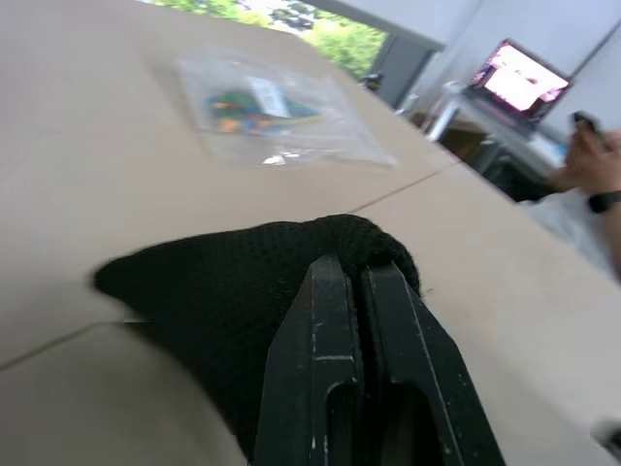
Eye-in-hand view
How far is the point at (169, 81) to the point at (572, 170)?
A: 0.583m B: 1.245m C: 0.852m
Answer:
C: 0.852m
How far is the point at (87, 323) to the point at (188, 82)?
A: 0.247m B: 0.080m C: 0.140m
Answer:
A: 0.247m
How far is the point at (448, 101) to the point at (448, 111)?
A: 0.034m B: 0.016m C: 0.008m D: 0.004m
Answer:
A: 0.034m
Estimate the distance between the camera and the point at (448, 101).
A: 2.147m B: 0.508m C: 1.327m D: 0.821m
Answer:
C: 1.327m
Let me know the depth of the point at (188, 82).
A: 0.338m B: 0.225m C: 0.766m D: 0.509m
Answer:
A: 0.338m
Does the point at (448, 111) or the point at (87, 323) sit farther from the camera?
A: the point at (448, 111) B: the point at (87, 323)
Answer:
A: the point at (448, 111)
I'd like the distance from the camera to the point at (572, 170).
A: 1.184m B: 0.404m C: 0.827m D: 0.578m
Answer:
C: 0.827m
